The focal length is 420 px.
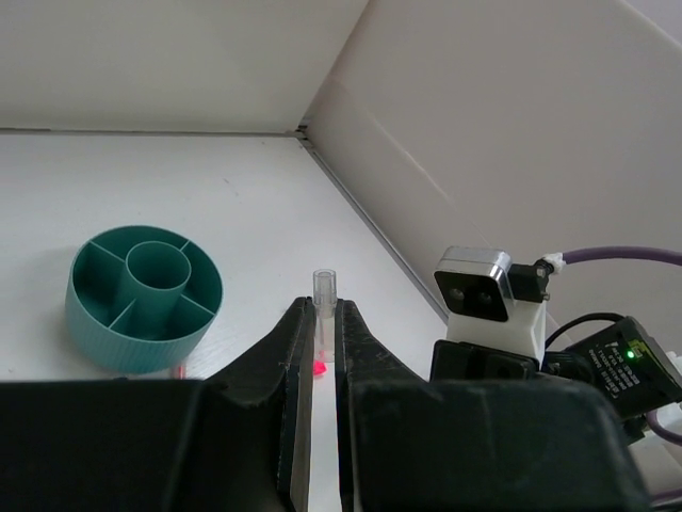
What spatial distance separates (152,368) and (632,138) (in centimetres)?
71.9

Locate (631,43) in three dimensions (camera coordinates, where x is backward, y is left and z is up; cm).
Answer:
(-58.8, -40.9, 31.1)

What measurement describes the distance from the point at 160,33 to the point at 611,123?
2.243 ft

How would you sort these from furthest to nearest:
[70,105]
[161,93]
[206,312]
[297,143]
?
[297,143] → [161,93] → [70,105] → [206,312]

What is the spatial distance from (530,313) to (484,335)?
0.030m

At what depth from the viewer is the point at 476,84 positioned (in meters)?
0.737

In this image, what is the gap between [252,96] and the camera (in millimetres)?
814

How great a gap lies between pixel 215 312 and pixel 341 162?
624mm

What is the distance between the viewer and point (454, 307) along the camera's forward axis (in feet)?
0.884

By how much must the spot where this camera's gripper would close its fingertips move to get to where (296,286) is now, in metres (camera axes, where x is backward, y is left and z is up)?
(-0.516, 0.070, -0.022)

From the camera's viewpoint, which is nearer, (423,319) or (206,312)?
(206,312)

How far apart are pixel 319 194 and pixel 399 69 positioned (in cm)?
29.3

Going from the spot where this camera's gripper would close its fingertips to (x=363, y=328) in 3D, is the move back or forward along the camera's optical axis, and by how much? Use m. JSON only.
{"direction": "back", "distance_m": 0.036}

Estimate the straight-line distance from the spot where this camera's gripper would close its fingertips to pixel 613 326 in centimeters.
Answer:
22.8

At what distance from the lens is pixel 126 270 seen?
392 millimetres

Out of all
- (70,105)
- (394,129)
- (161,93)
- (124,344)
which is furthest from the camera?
(394,129)

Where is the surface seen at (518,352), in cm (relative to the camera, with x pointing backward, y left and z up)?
(-24.1, -10.1, -5.3)

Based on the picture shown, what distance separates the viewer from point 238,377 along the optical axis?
7.9 centimetres

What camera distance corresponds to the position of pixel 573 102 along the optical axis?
0.651 m

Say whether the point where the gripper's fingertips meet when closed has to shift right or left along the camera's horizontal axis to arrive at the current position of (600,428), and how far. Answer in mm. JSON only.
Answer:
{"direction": "right", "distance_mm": 27}

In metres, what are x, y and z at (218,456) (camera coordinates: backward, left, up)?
(-0.043, 0.013, -0.020)

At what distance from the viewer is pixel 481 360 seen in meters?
0.242

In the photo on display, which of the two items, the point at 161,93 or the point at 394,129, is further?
the point at 394,129

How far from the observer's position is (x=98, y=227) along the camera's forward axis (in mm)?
539

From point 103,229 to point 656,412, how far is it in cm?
62.0

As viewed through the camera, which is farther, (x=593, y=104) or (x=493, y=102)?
(x=493, y=102)

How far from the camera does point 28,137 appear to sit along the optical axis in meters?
0.568
